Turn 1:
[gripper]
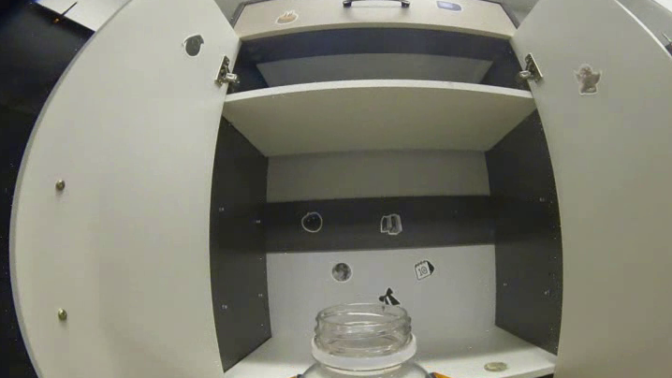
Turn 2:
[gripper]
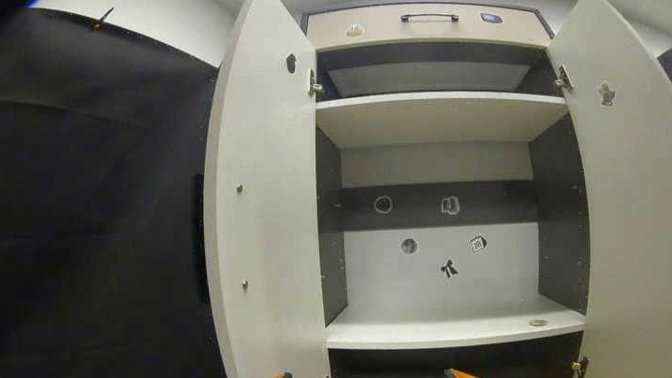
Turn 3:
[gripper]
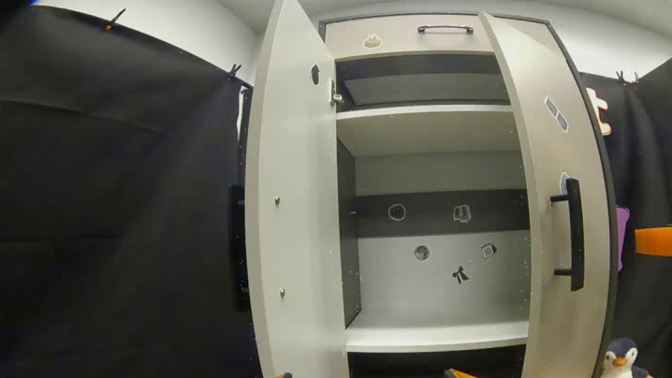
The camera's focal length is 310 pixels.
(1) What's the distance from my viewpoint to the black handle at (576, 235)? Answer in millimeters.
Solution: ~289 mm
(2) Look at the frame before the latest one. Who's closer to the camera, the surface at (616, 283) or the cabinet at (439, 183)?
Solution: the surface at (616, 283)
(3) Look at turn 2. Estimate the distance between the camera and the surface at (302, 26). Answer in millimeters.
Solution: ~543 mm
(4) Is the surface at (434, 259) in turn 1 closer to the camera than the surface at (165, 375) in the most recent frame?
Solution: yes
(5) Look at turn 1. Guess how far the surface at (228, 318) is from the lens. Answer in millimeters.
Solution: ~383 mm
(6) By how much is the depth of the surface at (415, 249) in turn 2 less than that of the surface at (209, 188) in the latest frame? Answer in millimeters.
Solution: 368 mm
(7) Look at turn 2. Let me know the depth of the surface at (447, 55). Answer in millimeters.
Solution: ~527 mm
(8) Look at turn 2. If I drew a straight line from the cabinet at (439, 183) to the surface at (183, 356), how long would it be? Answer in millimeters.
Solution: ~1013 mm
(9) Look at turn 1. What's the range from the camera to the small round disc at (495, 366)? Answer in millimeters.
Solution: ~302 mm
